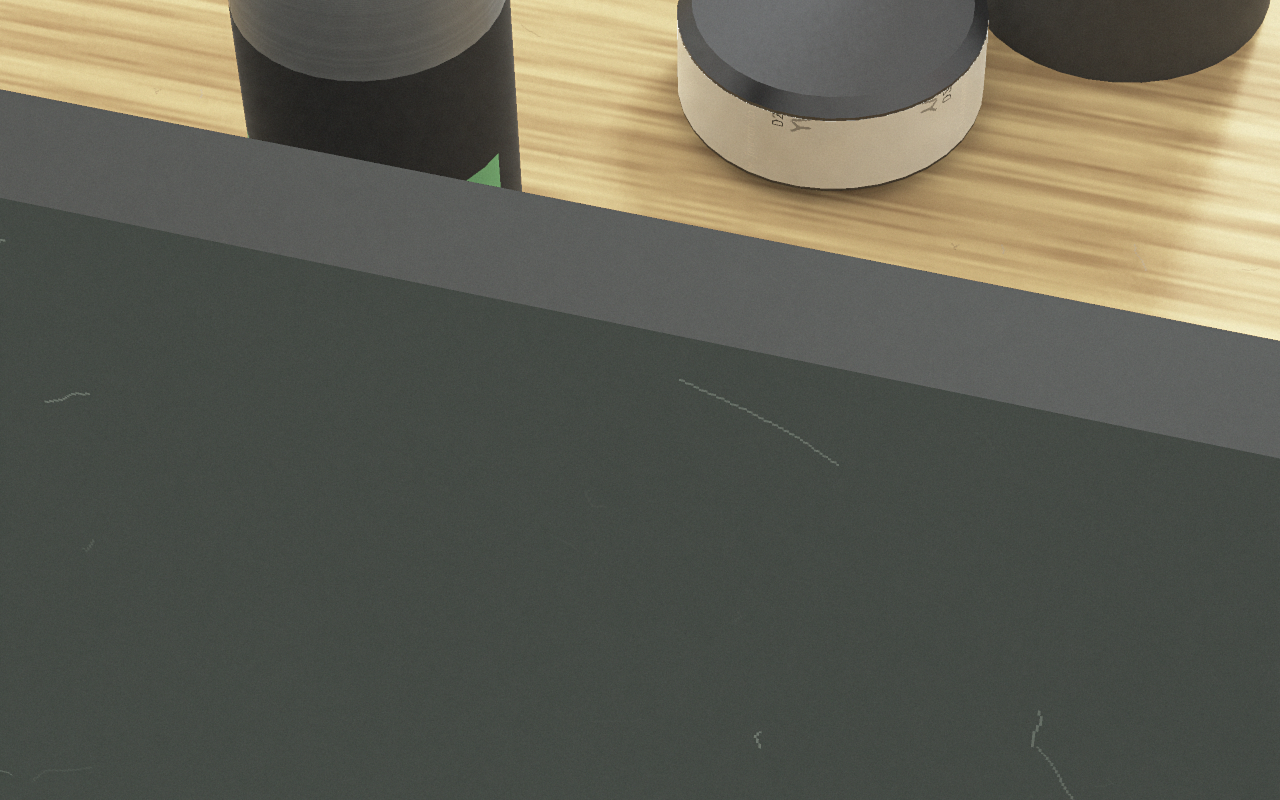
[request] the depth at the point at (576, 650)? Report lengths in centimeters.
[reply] 49.1 cm
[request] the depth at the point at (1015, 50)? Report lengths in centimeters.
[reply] 93.7 cm
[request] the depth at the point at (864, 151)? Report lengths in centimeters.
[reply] 88.6 cm
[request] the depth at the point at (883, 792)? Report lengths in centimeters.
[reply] 49.5 cm
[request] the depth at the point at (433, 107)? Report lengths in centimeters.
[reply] 76.5 cm
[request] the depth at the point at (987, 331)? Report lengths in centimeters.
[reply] 43.2 cm
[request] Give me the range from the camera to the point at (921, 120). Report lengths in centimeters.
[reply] 88.5 cm
